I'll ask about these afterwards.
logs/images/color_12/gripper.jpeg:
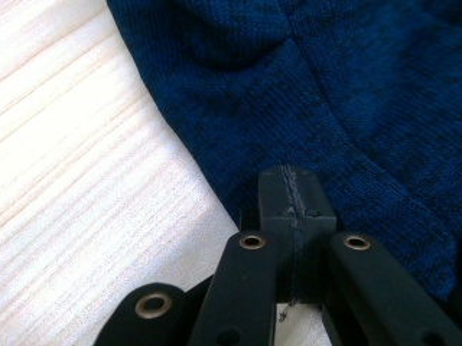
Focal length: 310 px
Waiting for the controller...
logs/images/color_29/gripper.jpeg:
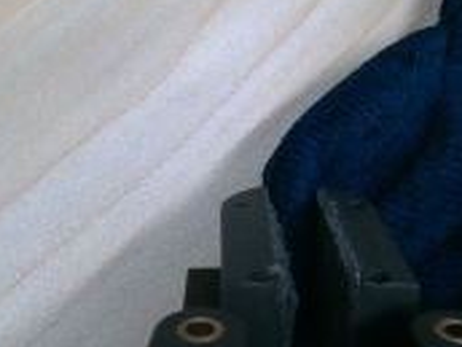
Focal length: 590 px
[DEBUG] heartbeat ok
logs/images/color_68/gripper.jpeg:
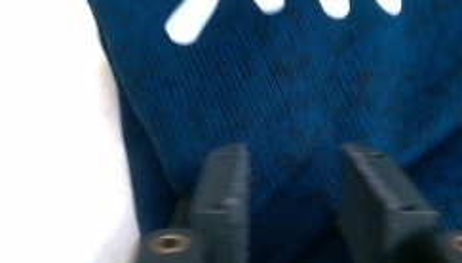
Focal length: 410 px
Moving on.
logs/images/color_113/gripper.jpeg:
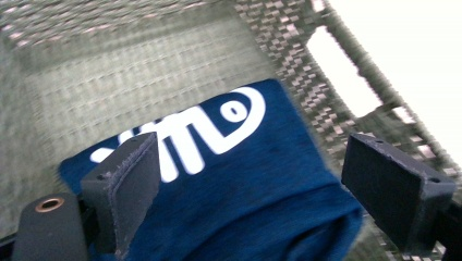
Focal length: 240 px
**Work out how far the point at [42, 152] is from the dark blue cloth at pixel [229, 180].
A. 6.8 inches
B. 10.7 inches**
A

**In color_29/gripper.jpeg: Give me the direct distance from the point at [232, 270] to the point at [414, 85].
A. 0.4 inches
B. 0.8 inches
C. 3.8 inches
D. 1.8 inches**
D

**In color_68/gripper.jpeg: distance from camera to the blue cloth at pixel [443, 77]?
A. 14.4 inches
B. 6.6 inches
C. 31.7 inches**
B

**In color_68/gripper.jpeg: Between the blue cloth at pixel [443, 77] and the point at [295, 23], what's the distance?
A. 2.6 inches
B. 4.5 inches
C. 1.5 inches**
A

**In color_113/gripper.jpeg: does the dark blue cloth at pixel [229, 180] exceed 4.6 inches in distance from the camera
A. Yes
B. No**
A

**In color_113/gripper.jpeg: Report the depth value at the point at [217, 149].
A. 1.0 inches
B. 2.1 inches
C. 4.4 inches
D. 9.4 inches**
D

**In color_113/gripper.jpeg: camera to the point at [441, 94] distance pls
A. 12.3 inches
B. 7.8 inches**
A

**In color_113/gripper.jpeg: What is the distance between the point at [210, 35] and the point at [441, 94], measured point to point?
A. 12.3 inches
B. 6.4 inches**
A

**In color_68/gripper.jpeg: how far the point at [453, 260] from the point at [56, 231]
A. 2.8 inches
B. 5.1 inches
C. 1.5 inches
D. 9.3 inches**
B

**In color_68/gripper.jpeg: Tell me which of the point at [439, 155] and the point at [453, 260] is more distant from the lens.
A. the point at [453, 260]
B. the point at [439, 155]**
B

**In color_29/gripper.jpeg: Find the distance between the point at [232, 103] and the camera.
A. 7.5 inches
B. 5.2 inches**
B

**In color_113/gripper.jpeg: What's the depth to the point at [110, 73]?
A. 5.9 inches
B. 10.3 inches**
B

